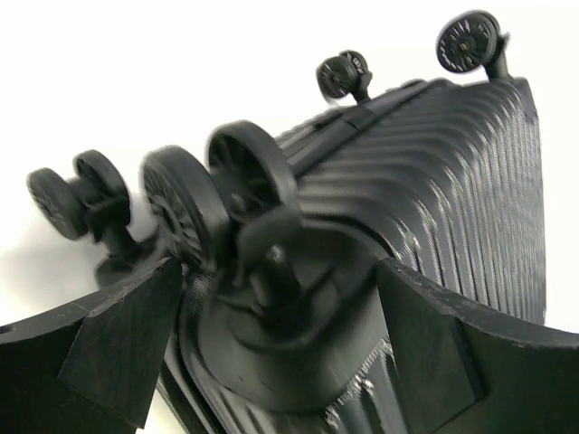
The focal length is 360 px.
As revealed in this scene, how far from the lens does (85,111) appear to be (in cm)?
26.7

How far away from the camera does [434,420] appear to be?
0.089 metres

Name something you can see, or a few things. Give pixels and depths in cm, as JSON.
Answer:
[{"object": "wheel", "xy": [253, 172], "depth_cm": 13.7}]

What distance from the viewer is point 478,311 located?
8.5cm

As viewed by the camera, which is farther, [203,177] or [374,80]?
[374,80]

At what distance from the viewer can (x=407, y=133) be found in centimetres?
23.5

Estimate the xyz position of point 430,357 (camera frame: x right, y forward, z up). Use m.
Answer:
(0.037, 0.091, -0.036)

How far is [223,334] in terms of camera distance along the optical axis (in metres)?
0.150

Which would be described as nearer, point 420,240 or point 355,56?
point 420,240

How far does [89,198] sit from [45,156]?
0.057 meters

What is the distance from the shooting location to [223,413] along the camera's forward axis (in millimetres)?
165

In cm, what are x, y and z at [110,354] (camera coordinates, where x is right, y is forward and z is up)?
(-4.6, 9.0, -3.5)

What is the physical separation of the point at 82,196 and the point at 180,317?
4.72 inches

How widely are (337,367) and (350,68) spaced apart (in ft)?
1.241

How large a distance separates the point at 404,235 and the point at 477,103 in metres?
0.173

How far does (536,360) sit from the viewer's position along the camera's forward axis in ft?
0.167

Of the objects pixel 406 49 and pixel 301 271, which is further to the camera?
pixel 406 49

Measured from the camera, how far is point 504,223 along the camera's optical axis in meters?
0.263
